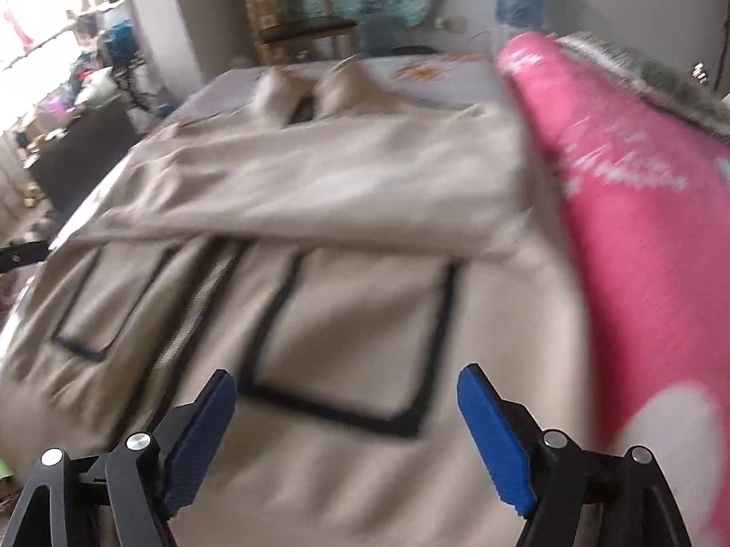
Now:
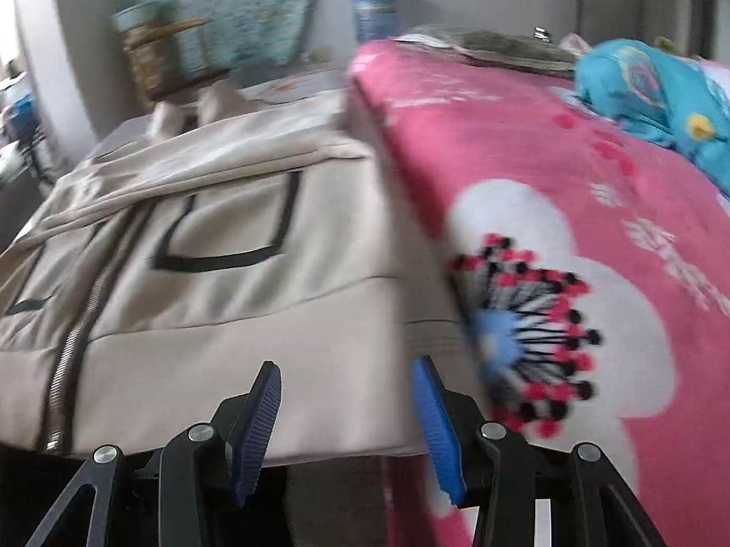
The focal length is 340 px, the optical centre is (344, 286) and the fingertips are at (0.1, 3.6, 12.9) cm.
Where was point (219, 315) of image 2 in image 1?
[320, 516]
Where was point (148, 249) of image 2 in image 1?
[232, 338]
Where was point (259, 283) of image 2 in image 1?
[382, 484]
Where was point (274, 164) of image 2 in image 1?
[423, 241]
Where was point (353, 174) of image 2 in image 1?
[538, 311]
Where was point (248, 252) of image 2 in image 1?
[372, 414]
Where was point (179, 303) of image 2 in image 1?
[267, 465]
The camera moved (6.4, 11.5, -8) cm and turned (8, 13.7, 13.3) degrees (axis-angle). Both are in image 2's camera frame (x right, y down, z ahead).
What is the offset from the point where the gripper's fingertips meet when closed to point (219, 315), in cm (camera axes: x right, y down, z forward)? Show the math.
Match in image 1: (320, 516)
Lens distortion: too large to triangulate
Estimated depth ≈ 20.6 cm
Right of the camera ≈ -8.0 cm
Down from the camera ≈ 1.8 cm
From the fingertips = (right, down, depth) - fingertips = (-8.0, 1.8, 20.6) - (0.1, 3.6, 12.9) = (-8.1, -1.8, 7.7) cm
Between the fingers? no
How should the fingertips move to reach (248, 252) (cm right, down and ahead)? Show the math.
Match in image 1: (372, 414)
Lens distortion: small
Corrected for the turn = (372, 414) rotated by (-8, -13.7, -13.3) degrees = (327, 470)
Parallax in y = 470 - 252 = 218 px
Pixels from centre = 470 - 286 = 184 px
Depth = (focal length · move down - pixels from centre · move ahead) / parallax = (340 · 11.5 - 184 · (-8)) / 218 = (3910 - (-1472)) / 218 = 5382 / 218 = 24.7 cm
Right of the camera ≈ -7.3 cm
Down from the camera ≈ -2.5 cm
From the fingertips = (right, down, depth) - fingertips = (-7.3, -2.5, 24.7) - (0.1, 3.6, 12.9) = (-7.4, -6.1, 11.8) cm
Between the fingers? no
